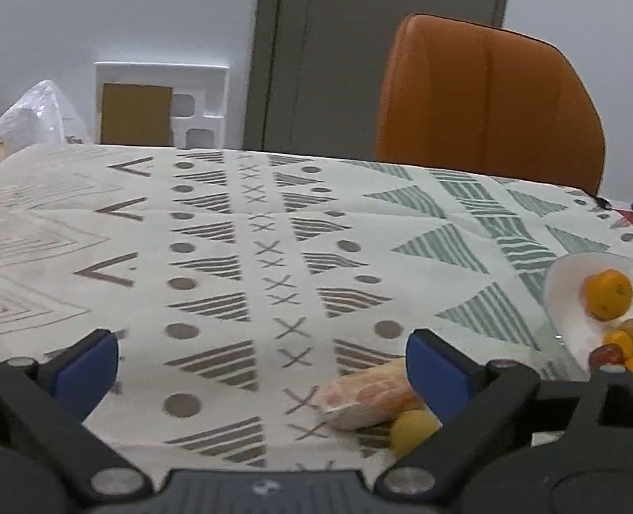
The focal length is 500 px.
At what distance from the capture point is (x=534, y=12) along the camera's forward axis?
138.5cm

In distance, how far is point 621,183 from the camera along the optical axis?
1.09 meters

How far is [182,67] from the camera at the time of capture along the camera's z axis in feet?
4.91

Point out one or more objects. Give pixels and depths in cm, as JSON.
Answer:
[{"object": "small yellow-green fruit", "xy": [412, 430], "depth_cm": 22.2}, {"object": "patterned tabletop", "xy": [69, 253], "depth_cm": 31.5}]

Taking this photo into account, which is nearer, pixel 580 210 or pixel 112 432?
pixel 112 432

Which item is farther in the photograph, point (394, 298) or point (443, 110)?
point (443, 110)

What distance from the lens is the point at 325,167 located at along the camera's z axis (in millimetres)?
495

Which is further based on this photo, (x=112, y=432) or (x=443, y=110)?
(x=443, y=110)

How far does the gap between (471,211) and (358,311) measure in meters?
0.21

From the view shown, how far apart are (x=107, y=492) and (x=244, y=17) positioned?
1.63 metres

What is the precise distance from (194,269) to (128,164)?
0.18m

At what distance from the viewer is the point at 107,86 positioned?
1462 mm

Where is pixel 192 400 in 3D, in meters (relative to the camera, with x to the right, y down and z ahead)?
(-0.061, 0.073, 0.238)

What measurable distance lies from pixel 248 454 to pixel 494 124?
0.74m

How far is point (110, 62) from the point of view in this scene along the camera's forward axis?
4.794 feet

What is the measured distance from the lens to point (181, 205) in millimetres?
391

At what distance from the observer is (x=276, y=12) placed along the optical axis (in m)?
1.47

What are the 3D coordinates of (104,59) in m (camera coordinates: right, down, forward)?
(-0.699, -0.655, 1.461)
